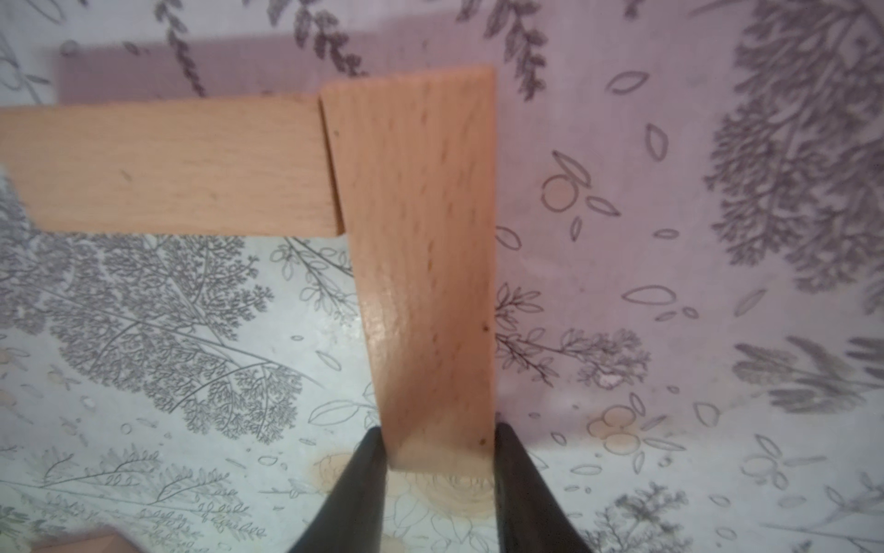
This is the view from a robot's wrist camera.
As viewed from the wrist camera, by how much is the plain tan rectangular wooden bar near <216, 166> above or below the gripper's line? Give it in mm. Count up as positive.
78
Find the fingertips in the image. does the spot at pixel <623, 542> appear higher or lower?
lower
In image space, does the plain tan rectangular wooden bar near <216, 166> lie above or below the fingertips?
above
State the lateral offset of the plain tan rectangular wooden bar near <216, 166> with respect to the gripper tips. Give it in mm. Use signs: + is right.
-44
